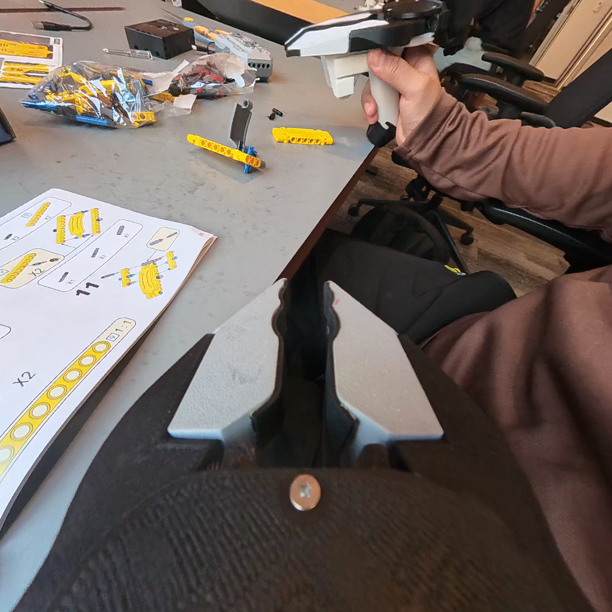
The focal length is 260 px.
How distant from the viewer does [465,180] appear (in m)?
0.364

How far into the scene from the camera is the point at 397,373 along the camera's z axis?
79 millimetres

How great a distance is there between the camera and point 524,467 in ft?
0.454

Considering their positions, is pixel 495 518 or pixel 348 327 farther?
pixel 348 327

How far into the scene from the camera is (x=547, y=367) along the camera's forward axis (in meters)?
0.162

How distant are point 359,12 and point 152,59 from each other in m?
0.312

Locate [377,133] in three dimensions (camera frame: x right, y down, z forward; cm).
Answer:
(9.6, -23.0, 35.3)

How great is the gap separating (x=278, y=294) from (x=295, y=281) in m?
0.202

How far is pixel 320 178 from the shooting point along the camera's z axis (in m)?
0.286

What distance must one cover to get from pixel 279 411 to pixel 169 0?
2.428m

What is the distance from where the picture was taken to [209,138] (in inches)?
11.53

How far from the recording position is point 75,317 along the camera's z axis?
0.457 ft

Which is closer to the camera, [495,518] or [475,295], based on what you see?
[495,518]

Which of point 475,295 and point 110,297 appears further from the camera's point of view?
point 475,295

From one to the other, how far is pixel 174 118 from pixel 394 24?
247 millimetres

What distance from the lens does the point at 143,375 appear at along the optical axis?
0.442 ft

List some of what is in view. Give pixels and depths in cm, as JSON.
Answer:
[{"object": "instruction booklet", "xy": [72, 299], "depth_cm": 14.6}, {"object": "table", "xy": [136, 170], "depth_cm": 23.5}]

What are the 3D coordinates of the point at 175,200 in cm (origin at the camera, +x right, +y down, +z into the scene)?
(-10.8, -8.8, 22.0)
